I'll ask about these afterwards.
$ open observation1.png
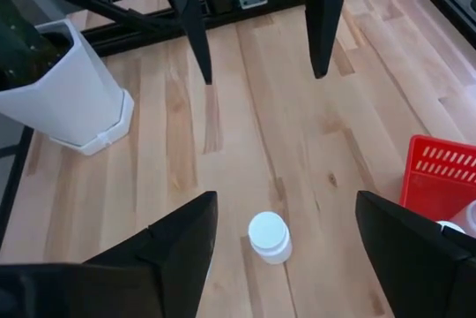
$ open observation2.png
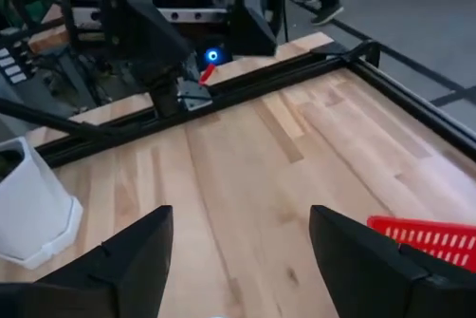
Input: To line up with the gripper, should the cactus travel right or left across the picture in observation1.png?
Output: Right
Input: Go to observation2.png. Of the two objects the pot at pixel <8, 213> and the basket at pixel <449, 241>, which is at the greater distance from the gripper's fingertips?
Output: The pot
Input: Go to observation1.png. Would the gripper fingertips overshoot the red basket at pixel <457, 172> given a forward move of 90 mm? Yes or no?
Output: No
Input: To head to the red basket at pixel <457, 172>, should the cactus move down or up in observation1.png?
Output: Down
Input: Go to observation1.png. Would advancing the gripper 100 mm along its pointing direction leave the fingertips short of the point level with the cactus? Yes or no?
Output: Yes
